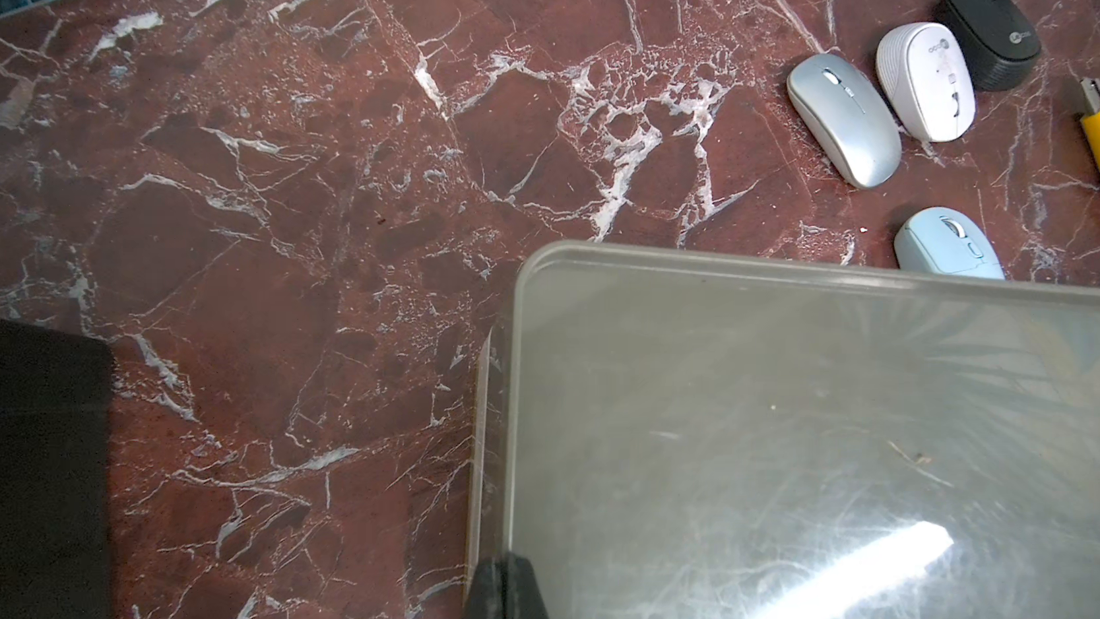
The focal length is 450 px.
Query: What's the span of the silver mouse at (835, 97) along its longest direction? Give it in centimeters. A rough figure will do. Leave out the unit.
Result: 11
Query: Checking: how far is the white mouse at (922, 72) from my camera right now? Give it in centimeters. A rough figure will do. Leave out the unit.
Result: 36
